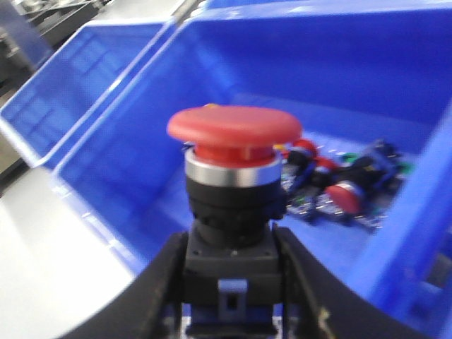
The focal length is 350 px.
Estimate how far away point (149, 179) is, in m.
0.564
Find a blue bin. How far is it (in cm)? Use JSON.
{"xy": [54, 109], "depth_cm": 86.8}
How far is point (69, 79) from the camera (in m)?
0.882
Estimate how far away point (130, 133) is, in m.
0.522
